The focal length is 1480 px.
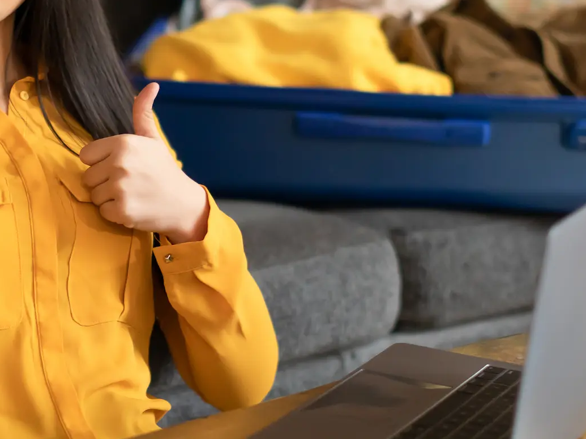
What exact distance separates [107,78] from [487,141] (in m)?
0.69

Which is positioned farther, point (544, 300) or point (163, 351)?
point (163, 351)

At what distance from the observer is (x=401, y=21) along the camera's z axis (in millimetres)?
2165

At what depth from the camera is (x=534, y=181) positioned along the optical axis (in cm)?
198

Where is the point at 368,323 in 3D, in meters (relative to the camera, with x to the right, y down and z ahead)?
(0.09, 0.13, 1.84)

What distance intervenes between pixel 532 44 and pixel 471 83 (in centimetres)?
14

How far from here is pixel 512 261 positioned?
196cm

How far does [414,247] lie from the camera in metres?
1.89

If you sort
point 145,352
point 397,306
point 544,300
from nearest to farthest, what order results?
point 544,300 < point 145,352 < point 397,306

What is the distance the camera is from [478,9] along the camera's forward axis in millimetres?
2131

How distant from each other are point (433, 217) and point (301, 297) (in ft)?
0.94

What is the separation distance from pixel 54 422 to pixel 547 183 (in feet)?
2.98

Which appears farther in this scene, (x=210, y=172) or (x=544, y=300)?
(x=210, y=172)

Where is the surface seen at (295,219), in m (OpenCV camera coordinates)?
(0.00, 0.00, 1.89)

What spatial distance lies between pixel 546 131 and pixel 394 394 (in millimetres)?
848

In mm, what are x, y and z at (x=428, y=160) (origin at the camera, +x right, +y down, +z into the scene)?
(177, -78, 1965)

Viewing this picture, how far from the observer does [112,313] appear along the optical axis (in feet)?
4.39

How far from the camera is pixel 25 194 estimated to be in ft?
4.30

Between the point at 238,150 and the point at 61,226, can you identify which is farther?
the point at 238,150

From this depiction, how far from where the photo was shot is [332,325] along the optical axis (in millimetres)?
1791

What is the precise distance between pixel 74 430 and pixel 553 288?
50 cm

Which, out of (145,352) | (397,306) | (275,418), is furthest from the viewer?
(397,306)

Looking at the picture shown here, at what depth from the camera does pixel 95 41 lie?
1.41 m
